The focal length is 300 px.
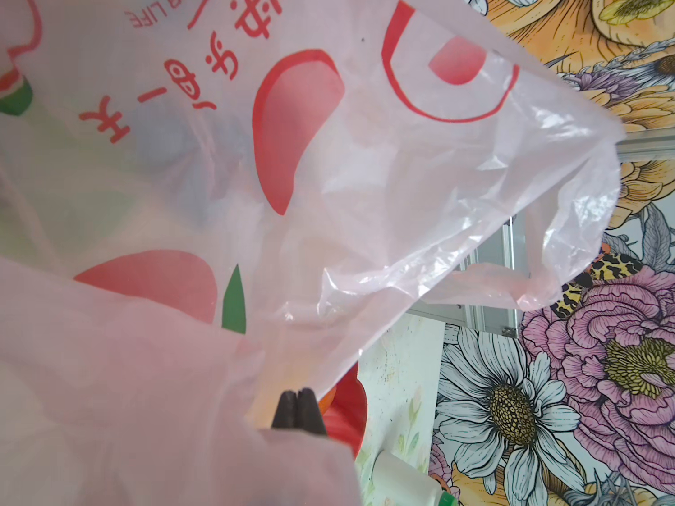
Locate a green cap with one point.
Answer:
(446,505)

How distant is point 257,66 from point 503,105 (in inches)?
3.94

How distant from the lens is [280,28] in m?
0.119

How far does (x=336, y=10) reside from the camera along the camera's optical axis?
0.118m

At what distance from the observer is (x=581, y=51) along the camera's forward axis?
1.444 ft

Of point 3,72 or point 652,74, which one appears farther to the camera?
point 652,74

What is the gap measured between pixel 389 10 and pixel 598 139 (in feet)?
0.298

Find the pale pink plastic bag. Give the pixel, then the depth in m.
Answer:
[392,164], 0.137 m

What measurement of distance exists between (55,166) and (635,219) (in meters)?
0.844

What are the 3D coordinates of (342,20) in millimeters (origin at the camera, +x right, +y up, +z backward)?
(2, 88, -119)

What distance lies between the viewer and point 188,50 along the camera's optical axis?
0.117 metres

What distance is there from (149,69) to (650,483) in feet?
2.839

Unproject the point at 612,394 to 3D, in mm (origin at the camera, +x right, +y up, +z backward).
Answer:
(484, -235, -627)

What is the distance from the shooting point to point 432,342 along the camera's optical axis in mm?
658

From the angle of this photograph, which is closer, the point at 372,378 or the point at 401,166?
the point at 401,166

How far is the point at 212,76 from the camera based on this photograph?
0.122 meters

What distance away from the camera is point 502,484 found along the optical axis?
0.697 meters

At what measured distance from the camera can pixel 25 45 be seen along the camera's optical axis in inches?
3.43

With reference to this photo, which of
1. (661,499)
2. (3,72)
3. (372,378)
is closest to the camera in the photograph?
(3,72)
